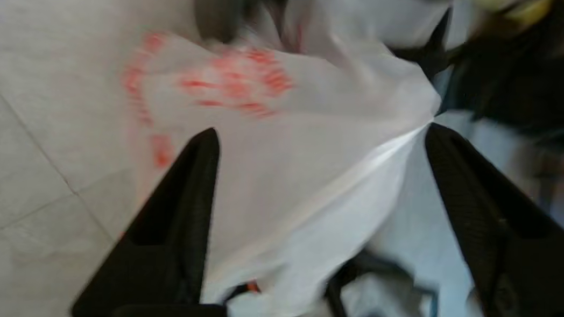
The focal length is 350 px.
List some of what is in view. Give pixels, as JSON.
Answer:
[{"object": "bag", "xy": [296, 170]}]

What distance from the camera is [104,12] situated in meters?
0.500

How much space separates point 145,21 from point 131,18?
0.061ft

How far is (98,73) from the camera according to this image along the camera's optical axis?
519 mm

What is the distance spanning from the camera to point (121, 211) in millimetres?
635

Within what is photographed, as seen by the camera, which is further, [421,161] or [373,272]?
[421,161]

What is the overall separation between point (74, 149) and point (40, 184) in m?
0.071

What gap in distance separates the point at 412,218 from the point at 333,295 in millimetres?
503

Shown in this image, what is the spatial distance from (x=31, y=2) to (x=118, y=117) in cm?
17.9

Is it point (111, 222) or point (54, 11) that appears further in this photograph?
point (111, 222)

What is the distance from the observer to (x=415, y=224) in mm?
996

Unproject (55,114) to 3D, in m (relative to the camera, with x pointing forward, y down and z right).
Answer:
(0.512, -0.064, -0.327)

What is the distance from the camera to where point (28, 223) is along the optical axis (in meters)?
0.558

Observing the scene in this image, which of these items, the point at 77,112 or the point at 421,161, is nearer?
the point at 77,112

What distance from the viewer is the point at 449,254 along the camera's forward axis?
111.8 cm

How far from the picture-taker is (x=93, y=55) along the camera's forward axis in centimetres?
50.8

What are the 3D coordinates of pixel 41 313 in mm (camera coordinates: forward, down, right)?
(642, 277, -430)

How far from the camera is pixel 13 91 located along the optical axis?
483 mm
